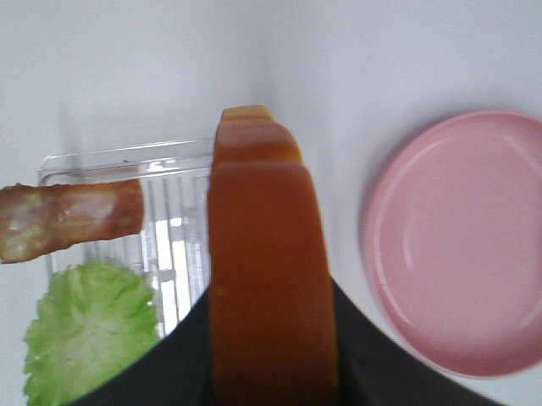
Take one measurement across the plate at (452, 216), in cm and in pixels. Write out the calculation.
True size ≈ 19.6 cm
Edges: (451, 118), (451, 371)
Size in the image = 371 − 118 = 253 px
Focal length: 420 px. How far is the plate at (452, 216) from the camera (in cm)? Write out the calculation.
Depth = focal length × true size / size in the image = 420 × 19.6 / 253 = 32.5 cm
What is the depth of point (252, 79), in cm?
33.0
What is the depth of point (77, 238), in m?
0.305
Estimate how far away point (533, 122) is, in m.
0.326
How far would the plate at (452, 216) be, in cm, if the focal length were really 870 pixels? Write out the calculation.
Depth = focal length × true size / size in the image = 870 × 19.6 / 253 = 67.4 cm
